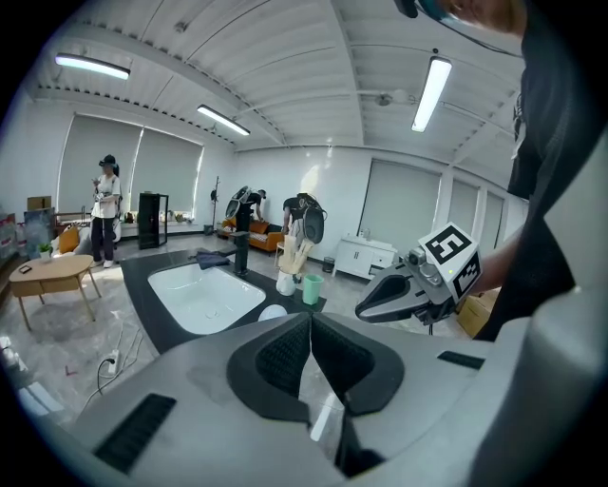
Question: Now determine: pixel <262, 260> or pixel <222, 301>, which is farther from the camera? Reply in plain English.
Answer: That's pixel <262, 260>.

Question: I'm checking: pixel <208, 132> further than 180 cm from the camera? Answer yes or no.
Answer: Yes.

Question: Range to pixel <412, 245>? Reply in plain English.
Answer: I'd estimate 254 cm.

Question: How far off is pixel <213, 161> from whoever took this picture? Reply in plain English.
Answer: Depth: 348 cm.

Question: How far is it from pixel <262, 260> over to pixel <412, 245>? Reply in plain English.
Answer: It's about 307 cm.

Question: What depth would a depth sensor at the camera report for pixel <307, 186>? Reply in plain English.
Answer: The depth is 319 cm.

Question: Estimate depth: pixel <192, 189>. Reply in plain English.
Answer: 330 cm from the camera.

